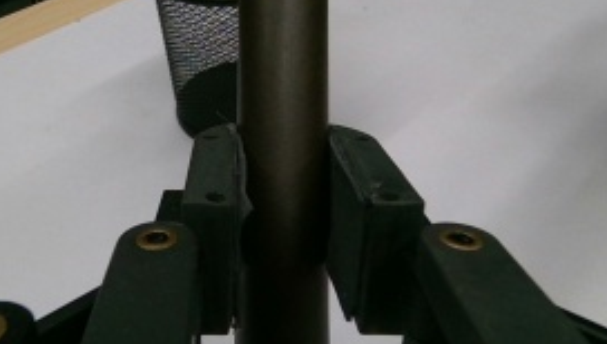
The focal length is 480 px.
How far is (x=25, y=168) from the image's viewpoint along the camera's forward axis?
264mm

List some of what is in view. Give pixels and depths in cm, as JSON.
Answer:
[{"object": "handle", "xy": [284, 68], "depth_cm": 8.0}, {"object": "cup", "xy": [204, 23], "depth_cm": 22.1}]

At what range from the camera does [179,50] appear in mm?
241

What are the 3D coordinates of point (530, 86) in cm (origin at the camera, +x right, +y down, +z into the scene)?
(14.6, -5.6, 33.1)

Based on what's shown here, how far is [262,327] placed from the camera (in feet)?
0.29

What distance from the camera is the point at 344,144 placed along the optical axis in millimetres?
87

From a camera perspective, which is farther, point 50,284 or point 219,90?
point 219,90

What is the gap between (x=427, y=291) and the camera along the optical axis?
0.233ft

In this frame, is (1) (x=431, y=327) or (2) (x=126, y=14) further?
(2) (x=126, y=14)

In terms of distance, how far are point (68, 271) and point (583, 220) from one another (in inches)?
10.06

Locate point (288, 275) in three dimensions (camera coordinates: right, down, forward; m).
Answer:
(-0.003, 0.019, 0.089)

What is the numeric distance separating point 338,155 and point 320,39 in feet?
0.07

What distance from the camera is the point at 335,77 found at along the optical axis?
1.088 ft

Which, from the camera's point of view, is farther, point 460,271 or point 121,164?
point 121,164

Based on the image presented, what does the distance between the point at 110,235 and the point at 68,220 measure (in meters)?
0.03

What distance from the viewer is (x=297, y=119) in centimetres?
8.1

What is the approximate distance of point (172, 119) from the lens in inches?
11.73

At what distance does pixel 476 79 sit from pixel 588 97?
0.219 feet
